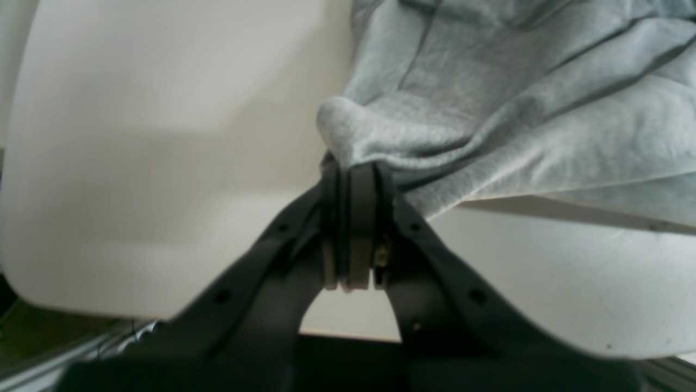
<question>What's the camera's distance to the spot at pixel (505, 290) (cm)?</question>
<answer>20.8 cm</answer>
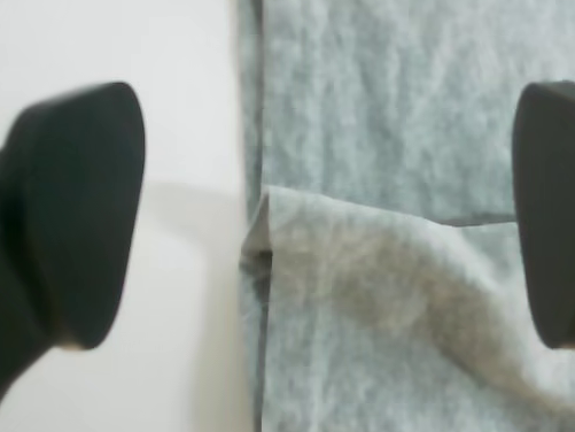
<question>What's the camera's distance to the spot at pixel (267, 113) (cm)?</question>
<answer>22.5 cm</answer>
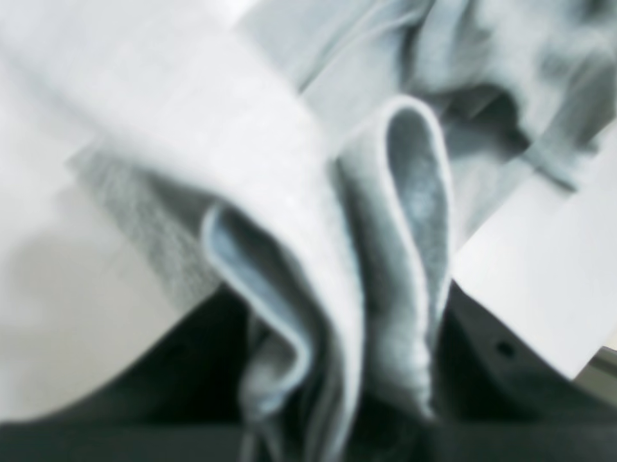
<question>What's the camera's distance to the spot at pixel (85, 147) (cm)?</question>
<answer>18.9 cm</answer>
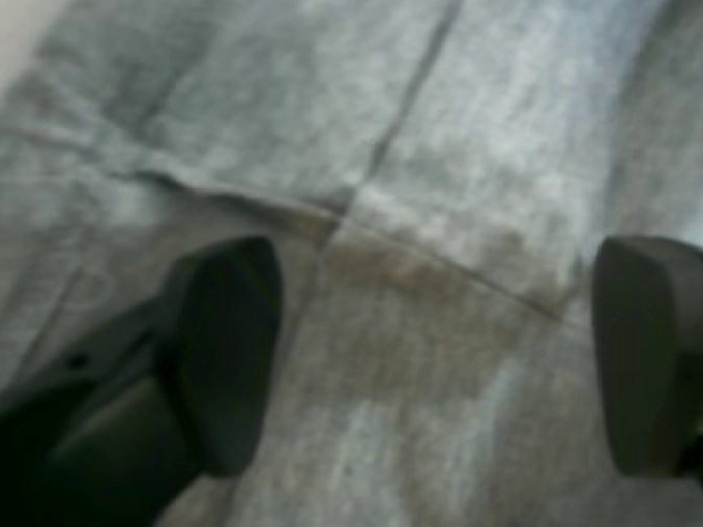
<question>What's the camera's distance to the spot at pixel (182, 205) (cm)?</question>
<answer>12.0 cm</answer>
